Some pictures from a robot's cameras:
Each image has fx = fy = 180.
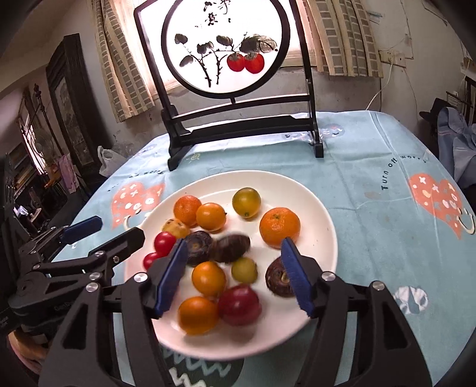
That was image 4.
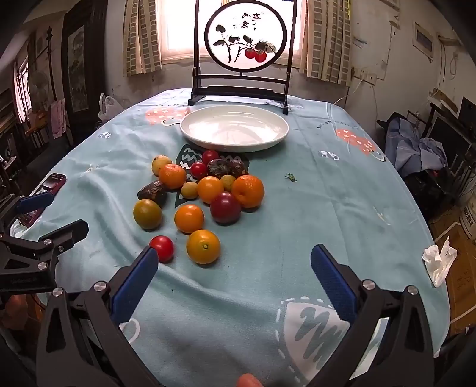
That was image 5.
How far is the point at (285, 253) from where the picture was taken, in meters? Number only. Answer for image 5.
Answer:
0.202
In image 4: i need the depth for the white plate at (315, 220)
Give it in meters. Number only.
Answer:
0.196
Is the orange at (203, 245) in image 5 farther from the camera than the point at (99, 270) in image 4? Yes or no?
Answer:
Yes.
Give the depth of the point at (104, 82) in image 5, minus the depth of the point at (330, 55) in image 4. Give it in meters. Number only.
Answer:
0.617
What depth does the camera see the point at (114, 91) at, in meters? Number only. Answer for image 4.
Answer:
0.790
